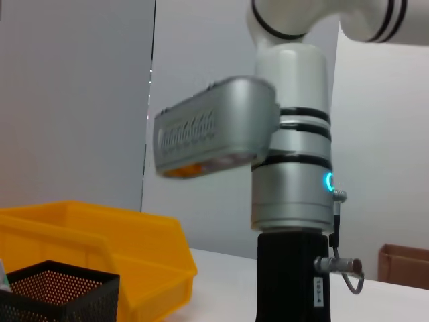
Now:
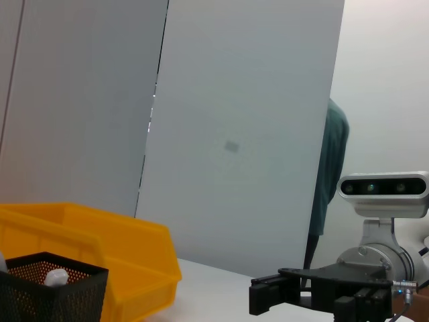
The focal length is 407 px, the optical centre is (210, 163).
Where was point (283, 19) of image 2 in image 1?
out of view
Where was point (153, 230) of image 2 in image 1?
[162, 224]
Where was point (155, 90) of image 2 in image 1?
[150, 76]
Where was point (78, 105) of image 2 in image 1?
[72, 97]
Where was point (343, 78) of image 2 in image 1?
[341, 49]
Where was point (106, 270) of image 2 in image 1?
[117, 276]
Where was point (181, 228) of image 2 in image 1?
[190, 217]
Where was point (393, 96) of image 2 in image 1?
[393, 63]
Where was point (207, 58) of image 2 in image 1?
[203, 37]
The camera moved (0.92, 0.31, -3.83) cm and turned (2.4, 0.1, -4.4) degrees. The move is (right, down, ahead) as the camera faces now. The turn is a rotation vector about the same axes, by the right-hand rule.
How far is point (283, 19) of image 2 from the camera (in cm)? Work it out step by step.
Match in image 1: out of view, so can't triangulate
Depth by eye ≈ 92.5 cm
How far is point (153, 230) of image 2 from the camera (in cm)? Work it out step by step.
Match in image 1: (162, 224)
Lens distortion: small
Without the rotation = (162, 224) rotated by (-2.4, -0.1, 4.4) degrees = (156, 238)
Shift in y = 238 - 230 = 8 px, too small to triangulate
Depth by eye ≈ 55.7 cm
